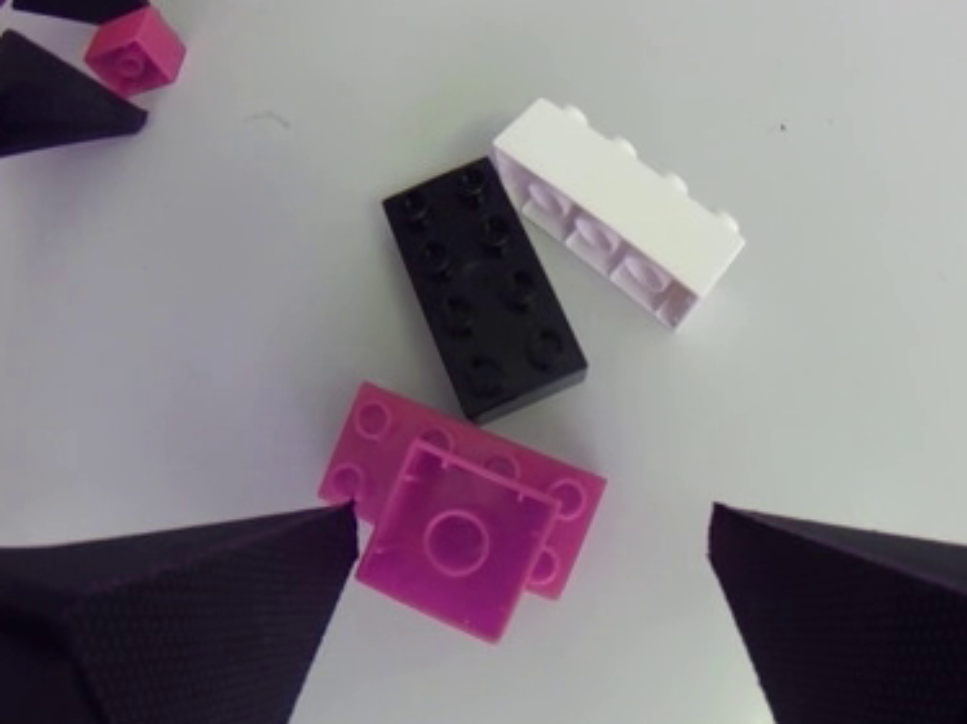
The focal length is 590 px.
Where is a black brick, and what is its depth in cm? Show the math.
Location: (487, 288)
Edge pixels: (425, 315), (541, 265)
Span in pixels = sqrt((541 - 425)**2 + (315 - 265)**2) = 126 px
Physical span ~ 3.1 cm
Distance = focal length * physical span / span in pixels = 590 * 3.1 / 126 = 14.5 cm
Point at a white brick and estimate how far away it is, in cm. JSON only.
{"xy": [616, 208], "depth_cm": 13.3}
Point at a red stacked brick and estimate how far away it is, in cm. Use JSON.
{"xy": [461, 508], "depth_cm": 11.2}
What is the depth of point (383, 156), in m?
0.172
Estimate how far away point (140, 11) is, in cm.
15.7
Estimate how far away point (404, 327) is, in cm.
16.1
